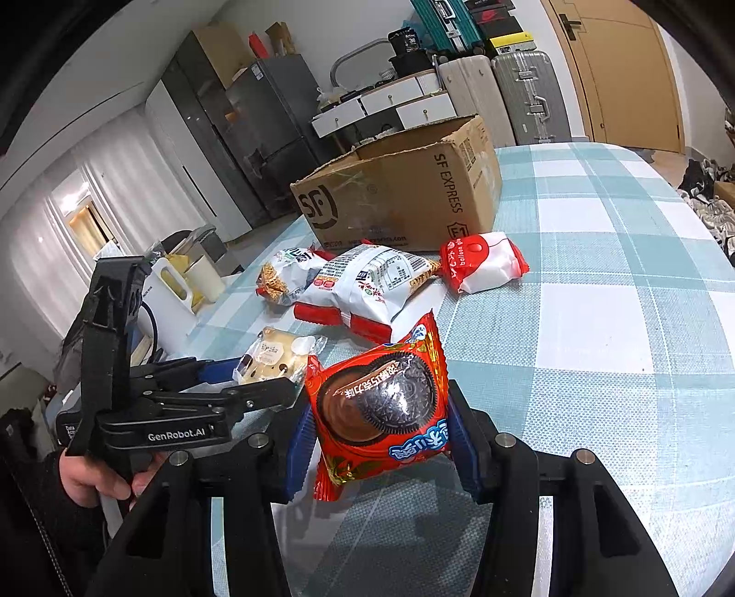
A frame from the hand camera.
Farther one, the surface at (393, 229) or the surface at (237, 307)?
the surface at (237, 307)
I'm wondering how far the surface at (358, 276) is from the surface at (197, 135).
3812 millimeters
I'm checking: the surface at (381, 470) further than 70 millimeters from the camera? Return a boolean.
true
